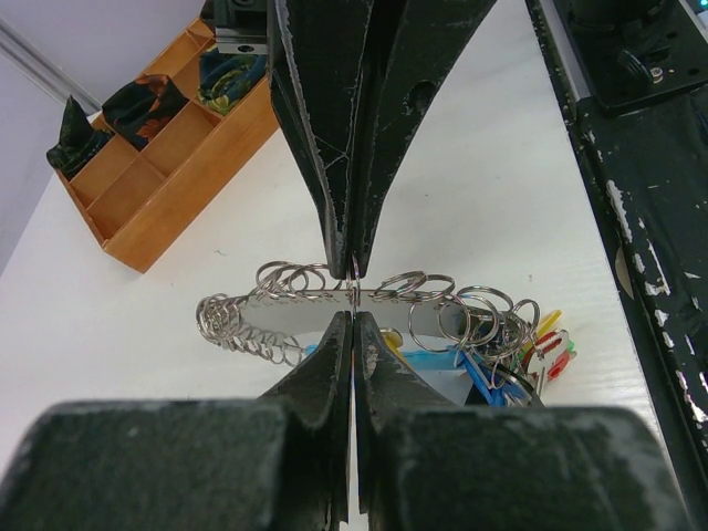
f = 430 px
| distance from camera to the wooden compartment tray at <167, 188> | 41.2cm |
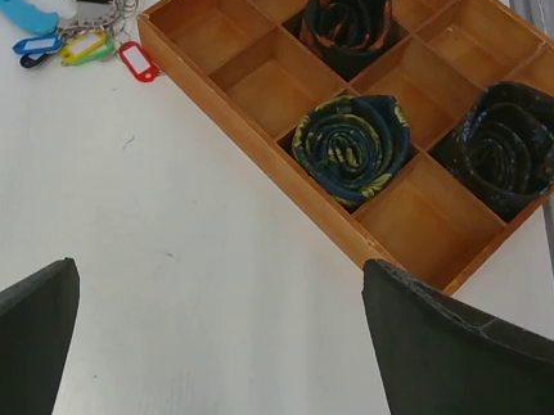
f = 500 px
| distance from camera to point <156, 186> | 42.5cm |
